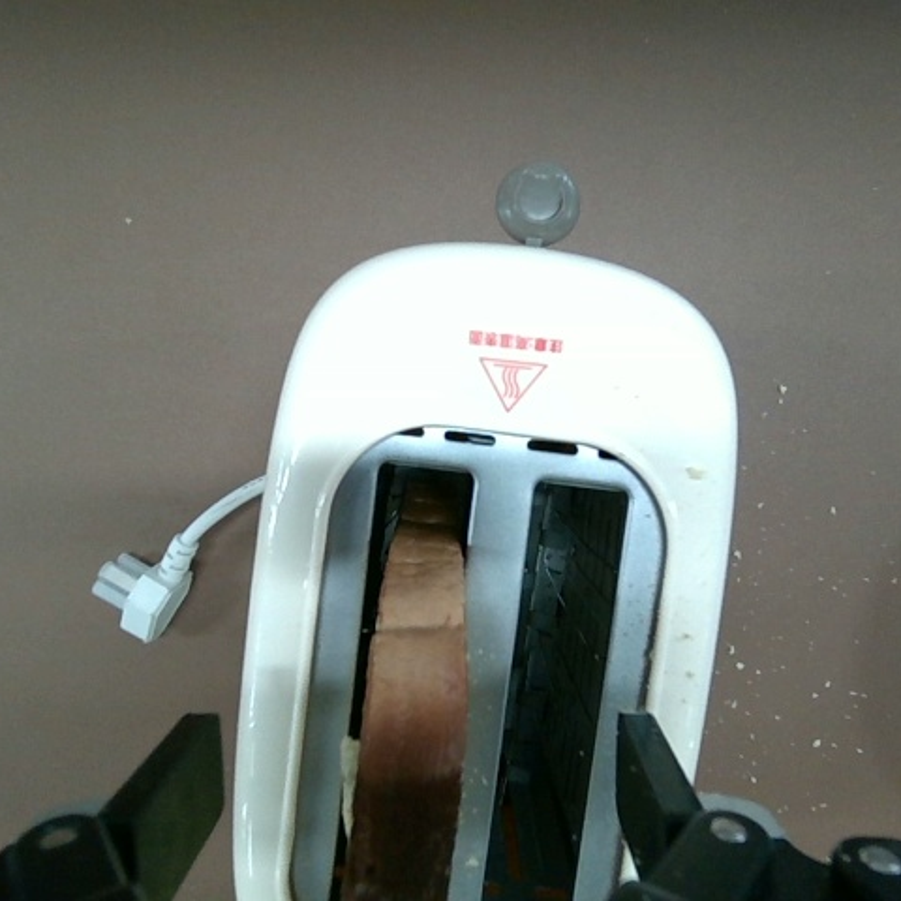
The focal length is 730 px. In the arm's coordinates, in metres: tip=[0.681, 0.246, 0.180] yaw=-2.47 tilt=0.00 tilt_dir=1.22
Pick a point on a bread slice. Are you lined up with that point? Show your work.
Bread slice: at (415, 723)
Spot straight below the gripper: (420, 733)
Gap right in the image ≈ 0.001 m
Gap up in the image ≈ 0.019 m
Image right, in the arm's axes = (cos(yaw), sin(yaw)) = (cos(-2.47), sin(-2.47)) = (-0.783, -0.622)
Image up, in the arm's axes = (-sin(yaw), cos(yaw)) = (0.622, -0.783)
Move = gap right × image right + gap up × image up = 0.001 × (-0.783, -0.622) + 0.019 × (0.622, -0.783) = (0.011, -0.015) m
Target = tip + move = (0.681, 0.246) + (0.011, -0.015) = (0.692, 0.231) m
Distance to move = √(0.011² + (-0.015)²) = 0.019 m
Lined up (within 0.02 m)? 0.019 < 0.02, so yes
